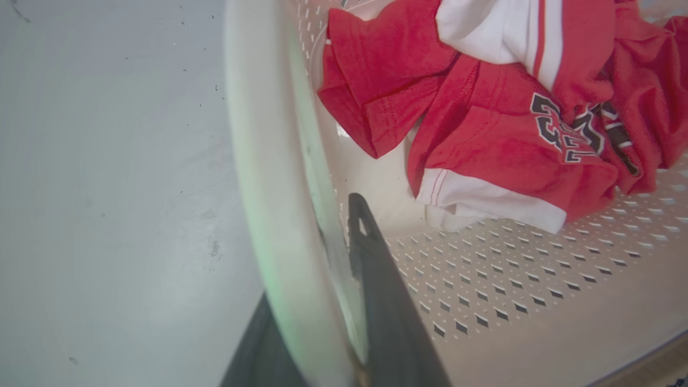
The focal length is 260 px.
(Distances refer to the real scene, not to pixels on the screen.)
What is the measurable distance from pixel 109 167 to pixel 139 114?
65mm

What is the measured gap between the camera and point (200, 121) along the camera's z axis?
254mm

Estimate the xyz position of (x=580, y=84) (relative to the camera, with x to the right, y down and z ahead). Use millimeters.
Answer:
(164, -70, 175)

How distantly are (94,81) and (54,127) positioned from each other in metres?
0.062

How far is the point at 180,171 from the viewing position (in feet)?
0.859

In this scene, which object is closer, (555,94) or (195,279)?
(555,94)

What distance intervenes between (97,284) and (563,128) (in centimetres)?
44.8

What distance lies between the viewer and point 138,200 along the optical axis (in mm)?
262

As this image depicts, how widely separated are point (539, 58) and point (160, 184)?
339mm

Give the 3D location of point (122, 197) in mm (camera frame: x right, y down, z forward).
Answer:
(-227, 12, 265)

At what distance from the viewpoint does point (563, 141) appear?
188 millimetres

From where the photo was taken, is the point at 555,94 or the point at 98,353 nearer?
the point at 555,94

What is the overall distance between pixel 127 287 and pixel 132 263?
0.082 ft

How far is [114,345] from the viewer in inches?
9.85

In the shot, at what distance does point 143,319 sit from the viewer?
24.8 cm

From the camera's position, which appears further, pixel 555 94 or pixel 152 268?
pixel 152 268

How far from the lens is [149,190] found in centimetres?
26.1

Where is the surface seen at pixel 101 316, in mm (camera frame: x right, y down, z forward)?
(-244, 132, 253)

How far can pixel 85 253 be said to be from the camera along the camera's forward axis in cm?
26.9

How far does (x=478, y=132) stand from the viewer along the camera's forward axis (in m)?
0.196

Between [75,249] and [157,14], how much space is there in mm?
257
